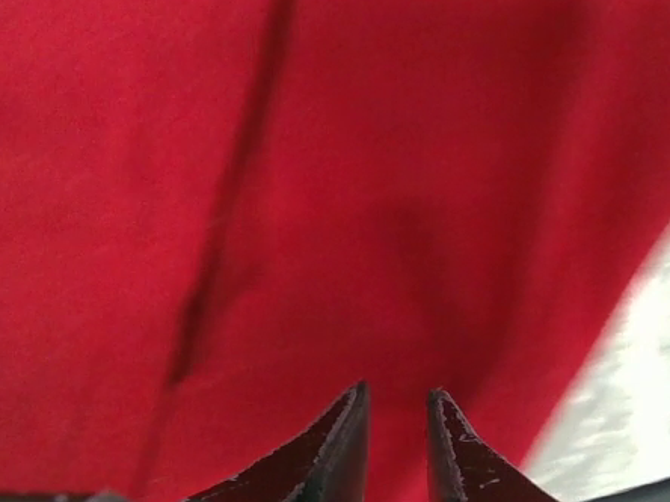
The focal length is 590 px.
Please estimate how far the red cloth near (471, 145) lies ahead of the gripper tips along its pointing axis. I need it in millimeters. about 48 millimeters
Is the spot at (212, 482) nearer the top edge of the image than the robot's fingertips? no
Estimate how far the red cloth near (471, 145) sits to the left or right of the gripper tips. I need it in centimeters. 1.8 centimeters right
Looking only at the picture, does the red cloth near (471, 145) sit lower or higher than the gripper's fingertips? higher
